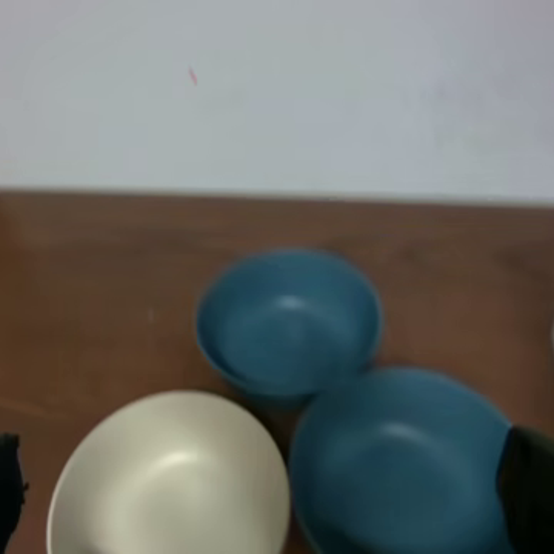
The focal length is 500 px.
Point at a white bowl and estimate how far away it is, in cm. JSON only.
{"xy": [173, 482], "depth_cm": 41.4}
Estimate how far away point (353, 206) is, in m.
0.643
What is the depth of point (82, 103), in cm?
62.3
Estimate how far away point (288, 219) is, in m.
0.637
